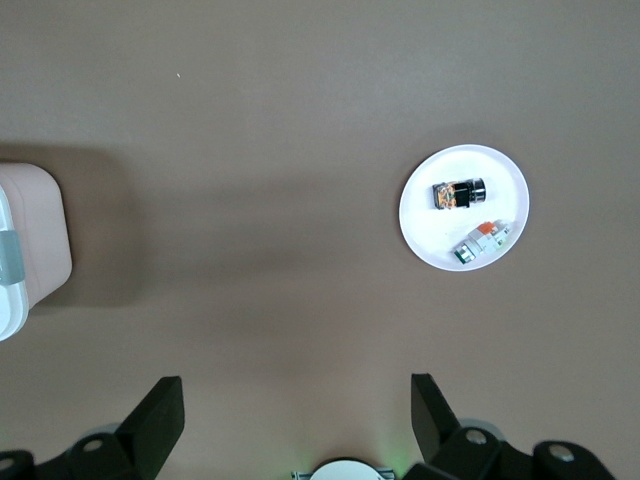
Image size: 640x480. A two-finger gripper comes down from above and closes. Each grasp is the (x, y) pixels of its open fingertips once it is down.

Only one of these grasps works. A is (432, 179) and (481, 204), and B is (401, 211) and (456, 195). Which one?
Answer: A

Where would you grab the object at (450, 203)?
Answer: [[456, 173], [459, 212]]

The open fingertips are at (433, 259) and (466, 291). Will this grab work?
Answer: No

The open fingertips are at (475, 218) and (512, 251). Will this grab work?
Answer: Yes

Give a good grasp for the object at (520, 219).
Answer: [[472, 222], [504, 257]]

